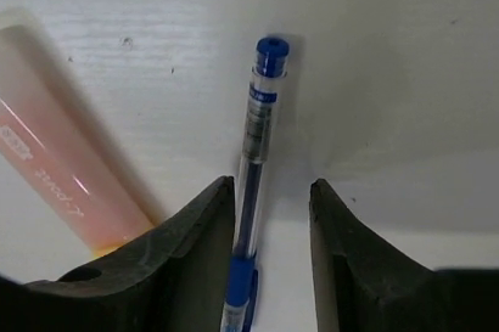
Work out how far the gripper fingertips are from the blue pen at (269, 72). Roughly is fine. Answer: The gap is 4 cm.
